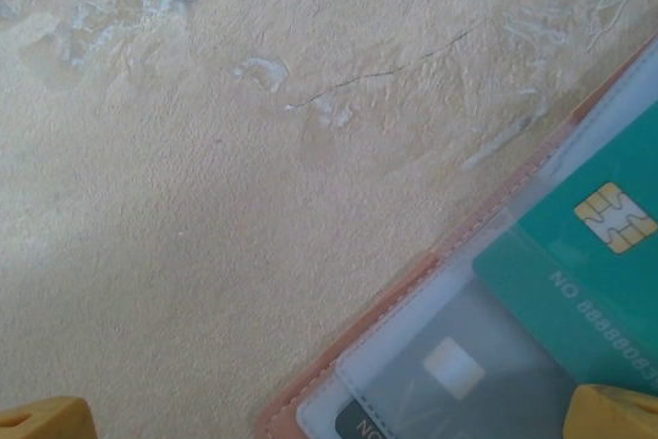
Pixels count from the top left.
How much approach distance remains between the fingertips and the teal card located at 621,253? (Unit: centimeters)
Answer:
Only counting the approach direction, the teal card located at 621,253 is forward of the fingertip plane by 0.8 cm.
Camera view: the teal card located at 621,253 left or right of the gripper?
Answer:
To center on the teal card located at 621,253, the arm must translate right.
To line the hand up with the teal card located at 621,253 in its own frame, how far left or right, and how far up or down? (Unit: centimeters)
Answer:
To center the teal card located at 621,253 on the tool axis, the gripper moves 5.4 cm to the right and 3.1 cm up.
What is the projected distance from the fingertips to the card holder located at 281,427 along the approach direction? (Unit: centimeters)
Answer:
Along the tool axis, the card holder located at 281,427 sits beyond the tool tip by 1.1 cm.
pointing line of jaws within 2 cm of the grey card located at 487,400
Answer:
No
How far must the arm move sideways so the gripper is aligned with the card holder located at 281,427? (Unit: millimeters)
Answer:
Seen from the wrist camera, the card holder located at 281,427 is offset from the fingertips by 10 mm to the left.
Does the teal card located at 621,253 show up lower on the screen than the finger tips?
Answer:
No.
